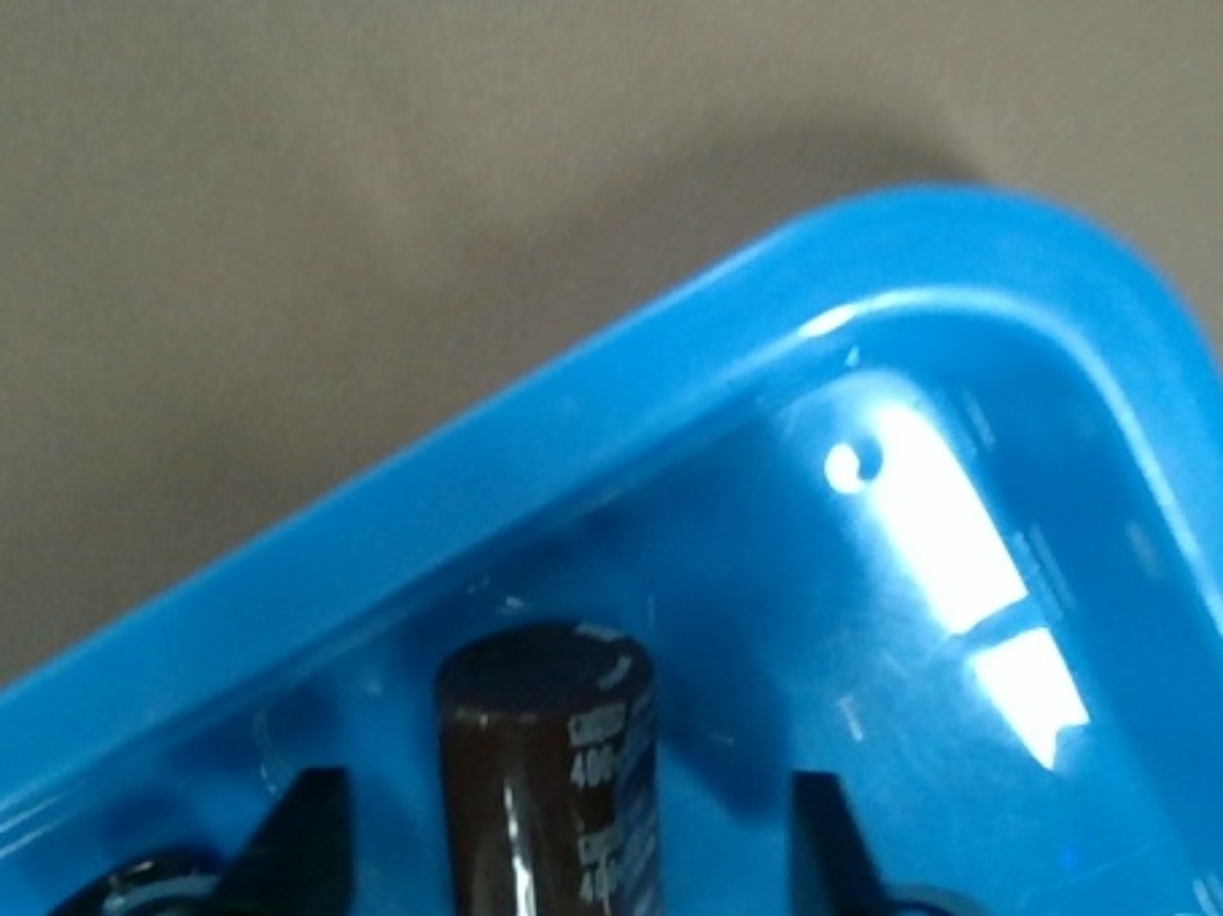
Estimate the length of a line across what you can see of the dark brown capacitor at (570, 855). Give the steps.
Actual size: about 2.9 cm
Endpoints: (451, 861), (661, 852)
Size in the image = sqrt((661 - 451)^2 + (861 - 852)^2) = 210 px
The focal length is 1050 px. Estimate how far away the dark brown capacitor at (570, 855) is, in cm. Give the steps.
Distance from the camera = focal length * actual size / size in the image = 1050 * 2.9 / 210 = 14.5 cm
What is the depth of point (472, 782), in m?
0.133
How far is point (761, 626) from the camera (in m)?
0.155
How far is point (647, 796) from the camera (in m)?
0.143
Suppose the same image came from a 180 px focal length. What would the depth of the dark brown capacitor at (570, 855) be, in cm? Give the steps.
Distance from the camera = focal length * actual size / size in the image = 180 * 2.9 / 210 = 2.5 cm
